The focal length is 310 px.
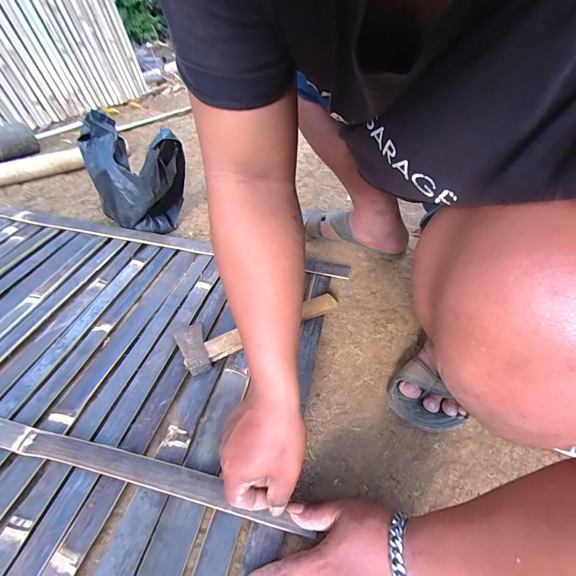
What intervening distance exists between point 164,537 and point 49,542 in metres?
0.12

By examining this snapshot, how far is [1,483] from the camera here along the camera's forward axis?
0.37m

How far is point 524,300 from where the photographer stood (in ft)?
0.45

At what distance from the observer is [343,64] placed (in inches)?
8.10

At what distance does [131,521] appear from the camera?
0.35 m

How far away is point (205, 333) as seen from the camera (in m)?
0.53

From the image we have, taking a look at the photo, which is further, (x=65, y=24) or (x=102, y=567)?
(x=65, y=24)

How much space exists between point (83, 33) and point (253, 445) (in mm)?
1990

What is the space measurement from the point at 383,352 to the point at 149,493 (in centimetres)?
38.2

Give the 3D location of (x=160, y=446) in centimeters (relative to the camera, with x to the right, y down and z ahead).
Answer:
(-16.4, 20.4, 40.4)

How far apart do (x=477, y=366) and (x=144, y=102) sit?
2070 millimetres

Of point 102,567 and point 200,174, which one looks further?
point 200,174

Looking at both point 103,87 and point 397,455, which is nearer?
point 397,455

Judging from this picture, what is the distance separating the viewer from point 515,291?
0.14 m

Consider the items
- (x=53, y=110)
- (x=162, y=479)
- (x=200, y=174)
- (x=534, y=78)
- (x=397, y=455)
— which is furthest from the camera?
(x=53, y=110)

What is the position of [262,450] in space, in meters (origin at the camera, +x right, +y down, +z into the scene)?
(-0.025, 0.155, 0.299)

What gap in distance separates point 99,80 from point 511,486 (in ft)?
6.73

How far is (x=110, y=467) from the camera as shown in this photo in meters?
0.37

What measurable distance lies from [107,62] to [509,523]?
2.14 metres

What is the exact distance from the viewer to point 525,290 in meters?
0.14

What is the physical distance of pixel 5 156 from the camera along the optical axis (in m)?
1.05

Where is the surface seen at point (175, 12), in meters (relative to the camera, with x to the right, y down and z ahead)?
(-0.079, -0.192, 0.219)

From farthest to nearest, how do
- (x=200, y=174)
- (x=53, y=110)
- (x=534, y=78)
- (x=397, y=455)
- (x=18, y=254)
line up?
(x=53, y=110) > (x=200, y=174) > (x=18, y=254) > (x=397, y=455) > (x=534, y=78)
